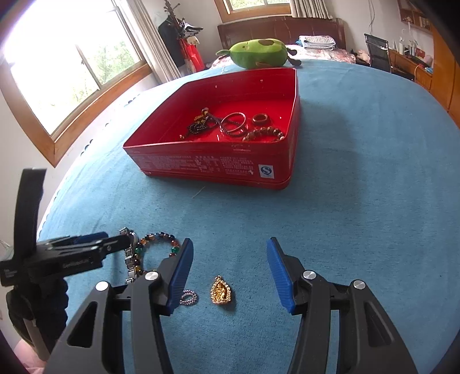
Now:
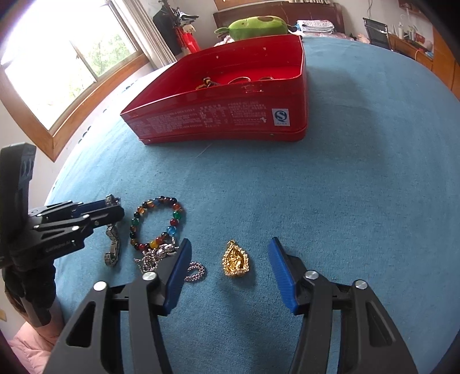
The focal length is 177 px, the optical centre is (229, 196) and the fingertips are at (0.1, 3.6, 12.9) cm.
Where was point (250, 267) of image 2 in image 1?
[232, 297]
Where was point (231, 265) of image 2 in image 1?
[216, 295]
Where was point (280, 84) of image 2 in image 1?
[266, 146]
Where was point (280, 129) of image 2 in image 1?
[265, 180]
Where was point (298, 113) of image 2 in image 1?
[282, 169]
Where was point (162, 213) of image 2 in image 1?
[162, 246]
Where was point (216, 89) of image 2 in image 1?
[210, 144]
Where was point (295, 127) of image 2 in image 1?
[279, 179]
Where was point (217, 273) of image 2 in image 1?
[207, 300]
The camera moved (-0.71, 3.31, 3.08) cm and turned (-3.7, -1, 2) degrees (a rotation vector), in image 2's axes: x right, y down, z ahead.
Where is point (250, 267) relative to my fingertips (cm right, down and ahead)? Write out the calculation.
Match in image 1: (232, 297)
Lens distortion: too large to triangulate
Estimated depth ≈ 12.1 cm
Right of the camera ≈ 1.5 cm
Down from the camera ≈ 5.1 cm
Offset = (right, down, depth) - fingertips = (1.5, 5.1, 12.1) - (0.1, 3.6, 12.9) = (1.4, 1.5, -0.8) cm
Would the fingertips close on that exact spot? maybe
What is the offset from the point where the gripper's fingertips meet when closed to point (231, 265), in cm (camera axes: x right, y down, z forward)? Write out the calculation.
Match in image 1: (216, 295)
Lens distortion: too large to triangulate
Estimated depth ≈ 12.2 cm
Right of the camera ≈ 0.1 cm
Down from the camera ≈ 5.0 cm
Offset = (right, down, depth) - fingertips = (0.1, 5.0, 12.2) - (0.1, 3.6, 12.9) = (0.0, 1.4, -0.7) cm
Would the fingertips close on that exact spot? maybe
